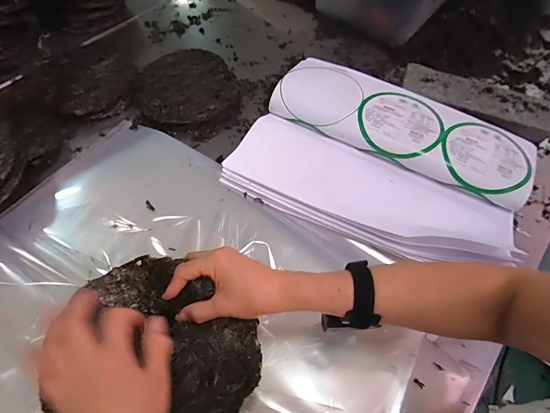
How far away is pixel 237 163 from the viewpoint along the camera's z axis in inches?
25.36

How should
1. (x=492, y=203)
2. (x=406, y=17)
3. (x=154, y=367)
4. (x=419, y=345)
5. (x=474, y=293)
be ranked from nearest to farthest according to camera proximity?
(x=154, y=367) < (x=474, y=293) < (x=419, y=345) < (x=492, y=203) < (x=406, y=17)

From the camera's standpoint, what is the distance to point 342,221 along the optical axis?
57.0 cm

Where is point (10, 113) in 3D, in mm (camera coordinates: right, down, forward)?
(-465, -161, 645)

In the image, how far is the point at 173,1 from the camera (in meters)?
0.955

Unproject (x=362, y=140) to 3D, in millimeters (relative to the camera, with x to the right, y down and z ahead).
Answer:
(161, -118, 666)

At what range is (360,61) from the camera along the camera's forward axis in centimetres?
86.0

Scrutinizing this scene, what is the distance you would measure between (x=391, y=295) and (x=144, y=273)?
0.890 feet

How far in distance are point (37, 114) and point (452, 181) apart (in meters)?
0.759

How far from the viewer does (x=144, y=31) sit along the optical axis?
0.881 metres

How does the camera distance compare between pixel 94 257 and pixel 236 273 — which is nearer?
pixel 236 273

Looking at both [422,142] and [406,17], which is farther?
[406,17]

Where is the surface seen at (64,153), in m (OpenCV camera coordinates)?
(-0.381, -0.093, 0.656)

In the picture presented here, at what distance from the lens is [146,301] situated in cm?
39.8

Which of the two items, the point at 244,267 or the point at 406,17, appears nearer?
the point at 244,267

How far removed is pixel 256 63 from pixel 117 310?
2.168 ft

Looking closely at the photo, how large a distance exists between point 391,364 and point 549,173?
0.552 metres

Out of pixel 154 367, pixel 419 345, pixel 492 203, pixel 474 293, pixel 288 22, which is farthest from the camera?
pixel 288 22

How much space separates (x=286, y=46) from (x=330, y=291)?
0.690 m

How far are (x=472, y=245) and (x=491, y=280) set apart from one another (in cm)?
19.2

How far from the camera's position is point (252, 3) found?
3.164 feet

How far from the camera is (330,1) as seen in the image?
91.7cm

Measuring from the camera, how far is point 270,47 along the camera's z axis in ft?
2.839
